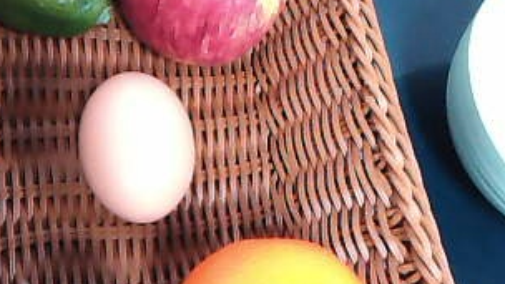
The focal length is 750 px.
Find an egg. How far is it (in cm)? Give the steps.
Position in the image: (135, 130)
Opposite edges: (136, 73), (136, 221)
Span in pixels = 221 - 73 = 148 px
True span ~ 5.6 cm
Distance = focal length * true span / span in pixels = 750 * 5.6 / 148 = 28.4 cm
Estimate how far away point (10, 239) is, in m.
0.29
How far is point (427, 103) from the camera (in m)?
0.38
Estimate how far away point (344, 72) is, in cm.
30.7
